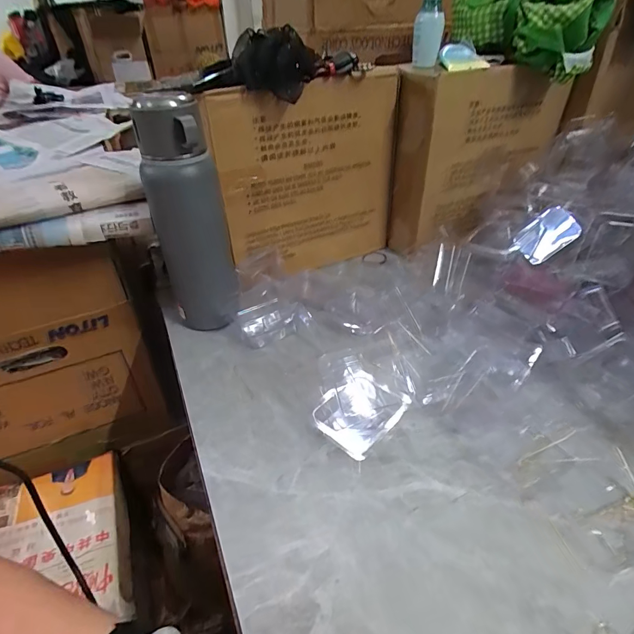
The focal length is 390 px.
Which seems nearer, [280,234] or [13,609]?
[13,609]

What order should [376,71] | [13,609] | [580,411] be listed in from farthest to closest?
[376,71]
[580,411]
[13,609]

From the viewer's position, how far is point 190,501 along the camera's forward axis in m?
0.680

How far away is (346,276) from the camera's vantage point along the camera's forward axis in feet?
1.968

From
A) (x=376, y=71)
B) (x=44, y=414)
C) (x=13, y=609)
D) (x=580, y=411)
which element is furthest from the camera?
(x=44, y=414)

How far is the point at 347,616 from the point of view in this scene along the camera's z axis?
276mm

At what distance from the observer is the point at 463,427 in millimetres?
402

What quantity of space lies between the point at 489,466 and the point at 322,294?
30.9 cm

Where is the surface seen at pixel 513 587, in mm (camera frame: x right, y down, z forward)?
(144, 199, 288)

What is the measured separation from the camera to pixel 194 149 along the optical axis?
40.8cm

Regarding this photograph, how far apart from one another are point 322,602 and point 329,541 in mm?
42

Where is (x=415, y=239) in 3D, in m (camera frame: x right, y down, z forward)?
(0.162, -0.127, 0.648)

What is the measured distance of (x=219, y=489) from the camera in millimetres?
355

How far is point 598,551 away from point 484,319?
25.5cm

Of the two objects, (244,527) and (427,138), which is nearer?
(244,527)

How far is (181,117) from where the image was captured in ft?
1.304

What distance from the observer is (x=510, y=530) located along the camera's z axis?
1.052 ft

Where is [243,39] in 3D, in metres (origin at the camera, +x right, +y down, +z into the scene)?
(-0.086, -0.327, 0.464)

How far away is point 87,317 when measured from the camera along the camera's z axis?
2.020 feet

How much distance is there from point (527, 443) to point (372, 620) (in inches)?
8.57

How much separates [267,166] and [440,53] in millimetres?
304

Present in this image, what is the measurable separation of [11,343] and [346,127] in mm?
585
